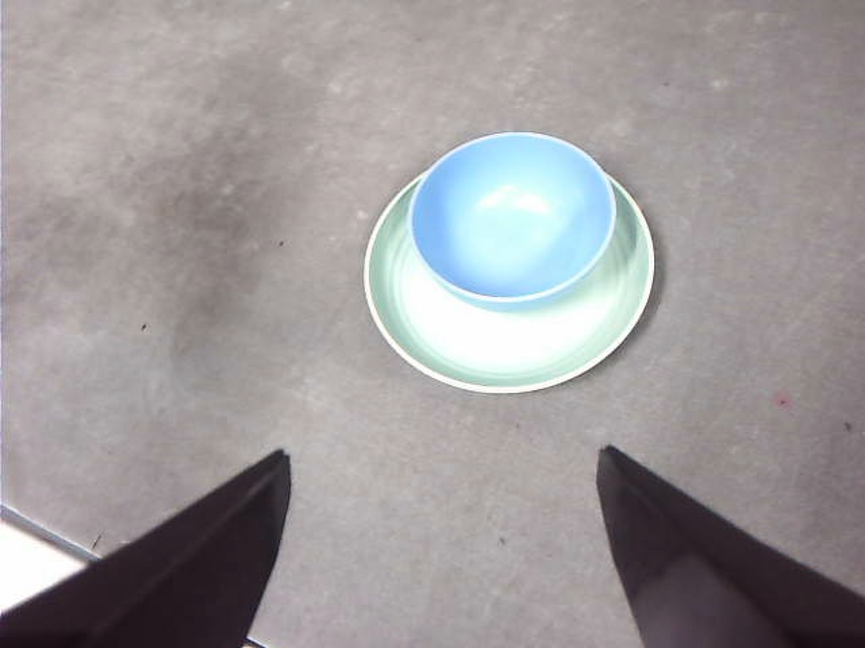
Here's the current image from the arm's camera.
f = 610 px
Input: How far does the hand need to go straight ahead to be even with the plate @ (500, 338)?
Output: About 288 millimetres.
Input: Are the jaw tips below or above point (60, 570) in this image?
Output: Above.
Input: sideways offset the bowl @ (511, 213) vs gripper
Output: 52 millimetres right.
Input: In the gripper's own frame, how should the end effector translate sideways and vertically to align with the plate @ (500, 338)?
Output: 40 millimetres right, then 92 millimetres down.
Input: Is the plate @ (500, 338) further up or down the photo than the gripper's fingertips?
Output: Up.
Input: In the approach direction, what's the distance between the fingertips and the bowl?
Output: About 363 millimetres.
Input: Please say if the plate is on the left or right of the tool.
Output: Right.
